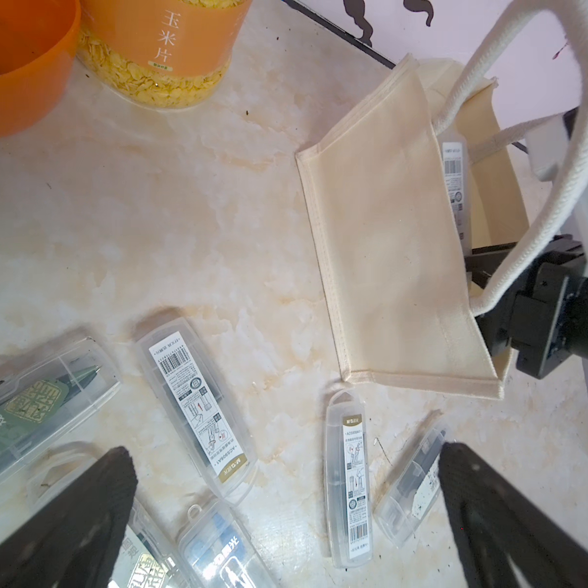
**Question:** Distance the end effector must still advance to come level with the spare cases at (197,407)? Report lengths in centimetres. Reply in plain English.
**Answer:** Estimated 11.7 centimetres.

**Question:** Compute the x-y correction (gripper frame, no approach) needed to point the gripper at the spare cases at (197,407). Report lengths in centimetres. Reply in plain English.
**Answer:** It's 6.3 centimetres to the left and 10.1 centimetres down in the gripper's frame.

